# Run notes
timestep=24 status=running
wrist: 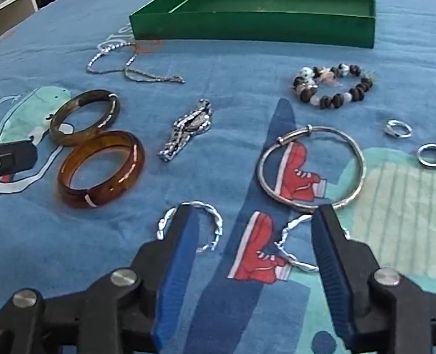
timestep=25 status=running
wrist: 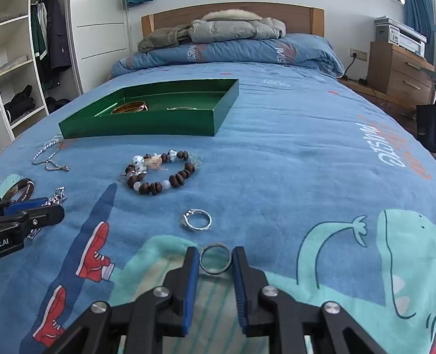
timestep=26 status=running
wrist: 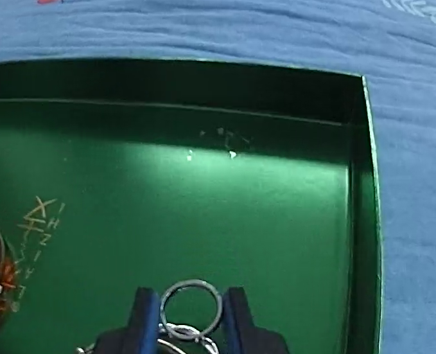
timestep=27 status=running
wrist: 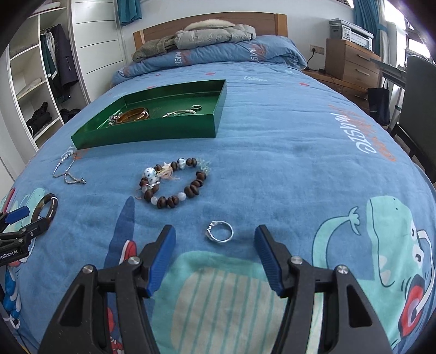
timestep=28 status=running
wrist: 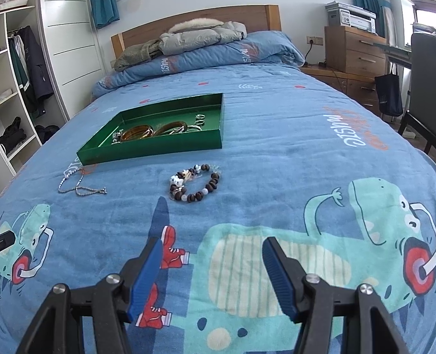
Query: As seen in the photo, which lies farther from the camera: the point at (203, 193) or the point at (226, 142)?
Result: The point at (226, 142)
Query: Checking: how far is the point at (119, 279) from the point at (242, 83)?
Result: Approximately 74.8 cm
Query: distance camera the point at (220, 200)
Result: Approximately 22.7 cm
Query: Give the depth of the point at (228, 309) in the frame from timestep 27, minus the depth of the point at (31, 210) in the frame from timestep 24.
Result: -16.3 cm
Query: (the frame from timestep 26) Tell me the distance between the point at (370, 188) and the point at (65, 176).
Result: Approximately 15.0 cm
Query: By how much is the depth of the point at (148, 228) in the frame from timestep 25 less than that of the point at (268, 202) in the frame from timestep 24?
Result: 6.9 cm
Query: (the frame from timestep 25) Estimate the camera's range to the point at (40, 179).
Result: Approximately 21.3 cm
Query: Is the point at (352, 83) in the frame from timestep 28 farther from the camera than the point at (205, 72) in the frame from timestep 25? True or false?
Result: True
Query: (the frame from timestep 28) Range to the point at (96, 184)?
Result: Approximately 29.3 cm
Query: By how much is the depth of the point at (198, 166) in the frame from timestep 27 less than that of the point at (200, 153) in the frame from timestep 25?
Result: 4.1 cm
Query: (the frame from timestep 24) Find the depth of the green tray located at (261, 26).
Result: Approximately 34.0 cm
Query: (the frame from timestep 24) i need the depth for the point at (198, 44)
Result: Approximately 37.4 cm
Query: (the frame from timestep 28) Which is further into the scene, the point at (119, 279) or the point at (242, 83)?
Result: The point at (242, 83)
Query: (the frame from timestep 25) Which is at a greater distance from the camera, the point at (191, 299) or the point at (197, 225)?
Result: The point at (197, 225)
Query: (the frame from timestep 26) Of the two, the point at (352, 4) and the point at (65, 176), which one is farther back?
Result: The point at (352, 4)
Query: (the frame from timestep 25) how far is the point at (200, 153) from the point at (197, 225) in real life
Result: Approximately 9.5 cm
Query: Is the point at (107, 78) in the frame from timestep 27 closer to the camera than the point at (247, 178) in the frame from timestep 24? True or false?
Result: False
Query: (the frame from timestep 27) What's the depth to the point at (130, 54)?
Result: Approximately 133.7 cm
